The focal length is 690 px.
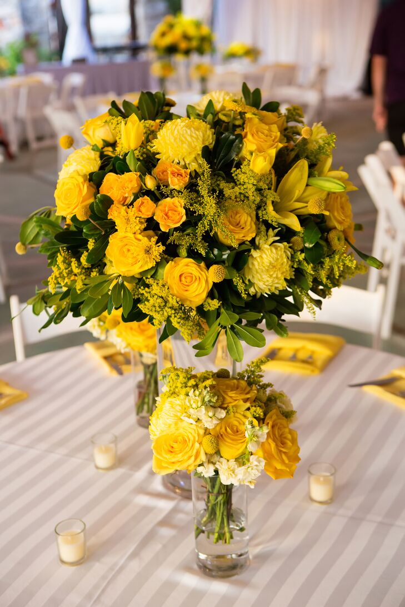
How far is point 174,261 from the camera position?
1103 millimetres

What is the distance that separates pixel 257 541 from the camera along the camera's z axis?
1328mm

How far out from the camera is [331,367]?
77.5 inches

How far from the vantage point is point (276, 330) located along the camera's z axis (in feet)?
4.04

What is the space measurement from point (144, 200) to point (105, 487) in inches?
28.1

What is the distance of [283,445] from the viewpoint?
3.64ft

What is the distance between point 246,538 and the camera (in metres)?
1.21

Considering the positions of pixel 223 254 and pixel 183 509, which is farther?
pixel 183 509

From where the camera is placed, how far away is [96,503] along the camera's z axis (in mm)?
1451

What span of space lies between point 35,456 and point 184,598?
22.7 inches

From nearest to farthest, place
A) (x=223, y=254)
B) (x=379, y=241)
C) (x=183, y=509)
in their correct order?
(x=223, y=254), (x=183, y=509), (x=379, y=241)

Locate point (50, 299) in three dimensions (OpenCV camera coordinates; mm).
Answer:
(-293, -7, 1324)

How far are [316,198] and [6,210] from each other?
18.7 feet

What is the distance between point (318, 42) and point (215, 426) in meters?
13.4

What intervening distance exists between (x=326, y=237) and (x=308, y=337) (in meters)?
0.96

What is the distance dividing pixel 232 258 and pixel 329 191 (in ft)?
0.66

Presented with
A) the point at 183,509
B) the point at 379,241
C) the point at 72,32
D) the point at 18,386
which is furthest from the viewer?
the point at 72,32

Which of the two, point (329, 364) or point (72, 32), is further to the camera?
point (72, 32)

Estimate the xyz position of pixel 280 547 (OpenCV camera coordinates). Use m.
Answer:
(0.15, 0.46, 1.31)

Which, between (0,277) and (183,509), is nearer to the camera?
(183,509)

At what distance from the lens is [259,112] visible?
1.24m

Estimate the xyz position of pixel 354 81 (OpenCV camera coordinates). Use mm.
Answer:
(2963, -4315, 13398)

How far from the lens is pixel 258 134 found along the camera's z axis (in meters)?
1.14
